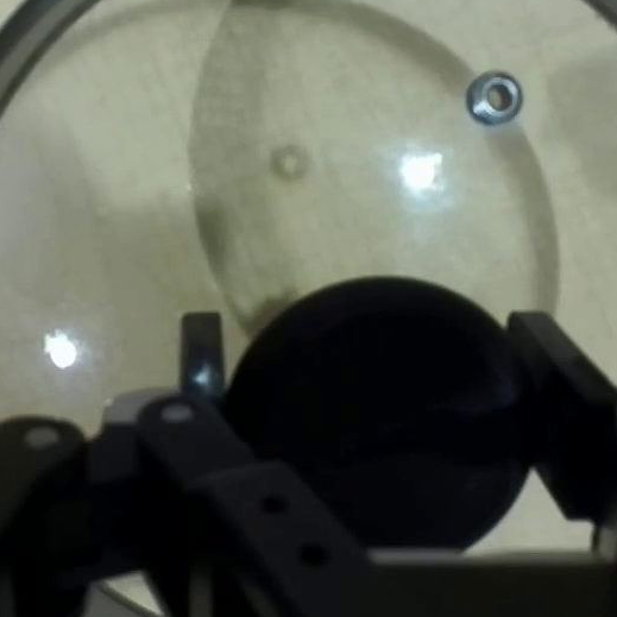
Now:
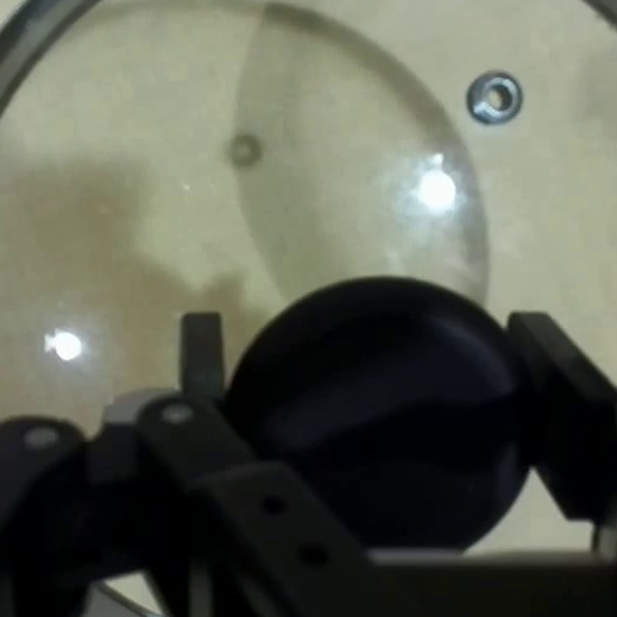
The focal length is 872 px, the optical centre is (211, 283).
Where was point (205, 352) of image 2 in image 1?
on the gripper
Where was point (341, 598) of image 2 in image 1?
on the gripper
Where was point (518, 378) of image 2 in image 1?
on the gripper
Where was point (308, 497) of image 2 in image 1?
on the gripper
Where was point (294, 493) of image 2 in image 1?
on the gripper
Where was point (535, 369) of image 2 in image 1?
on the gripper
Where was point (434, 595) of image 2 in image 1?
on the gripper
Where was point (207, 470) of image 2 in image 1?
on the gripper
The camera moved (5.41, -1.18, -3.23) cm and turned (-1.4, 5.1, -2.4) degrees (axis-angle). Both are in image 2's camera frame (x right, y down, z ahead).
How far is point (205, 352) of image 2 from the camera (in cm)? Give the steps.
Same point in image 1: it moves with the camera, so can't triangulate
Depth ~ 14.5 cm
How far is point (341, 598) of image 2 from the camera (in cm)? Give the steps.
Same point in image 1: it moves with the camera, so can't triangulate
Depth ~ 8.1 cm
